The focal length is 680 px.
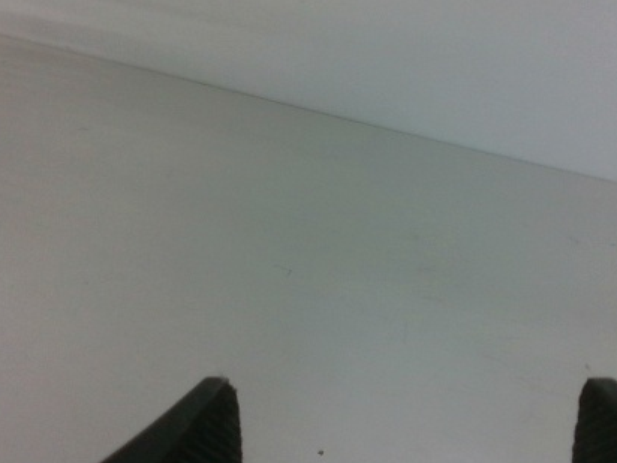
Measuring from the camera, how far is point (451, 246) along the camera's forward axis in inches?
21.18

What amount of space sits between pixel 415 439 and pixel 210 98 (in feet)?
1.422

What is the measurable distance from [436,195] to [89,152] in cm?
32.0

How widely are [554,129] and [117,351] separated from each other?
406mm

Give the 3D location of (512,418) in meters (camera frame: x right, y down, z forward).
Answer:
(0.130, 0.119, 0.420)

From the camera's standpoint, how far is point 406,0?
1.887 feet

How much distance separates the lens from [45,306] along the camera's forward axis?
0.510 meters

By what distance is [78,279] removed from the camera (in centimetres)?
52.9

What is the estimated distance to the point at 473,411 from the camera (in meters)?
0.427

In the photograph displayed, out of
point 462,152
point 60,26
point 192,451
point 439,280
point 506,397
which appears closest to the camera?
point 192,451

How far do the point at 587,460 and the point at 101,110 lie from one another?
2.175 ft

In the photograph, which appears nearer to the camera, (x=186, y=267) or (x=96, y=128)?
(x=186, y=267)

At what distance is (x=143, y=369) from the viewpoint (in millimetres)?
464

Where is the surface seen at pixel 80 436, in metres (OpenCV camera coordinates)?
(-0.138, 0.125, 0.430)

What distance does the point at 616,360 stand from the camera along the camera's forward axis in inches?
17.69

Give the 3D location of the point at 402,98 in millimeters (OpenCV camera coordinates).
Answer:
(89, -127, 641)

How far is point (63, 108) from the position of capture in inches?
27.64

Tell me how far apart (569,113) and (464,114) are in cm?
9.5

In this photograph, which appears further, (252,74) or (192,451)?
(252,74)

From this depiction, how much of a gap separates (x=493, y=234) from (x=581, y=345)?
0.403 ft

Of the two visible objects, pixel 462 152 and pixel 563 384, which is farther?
pixel 462 152

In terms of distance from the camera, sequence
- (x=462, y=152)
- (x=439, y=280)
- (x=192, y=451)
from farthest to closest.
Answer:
(x=462, y=152), (x=439, y=280), (x=192, y=451)

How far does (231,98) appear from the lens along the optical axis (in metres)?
0.713
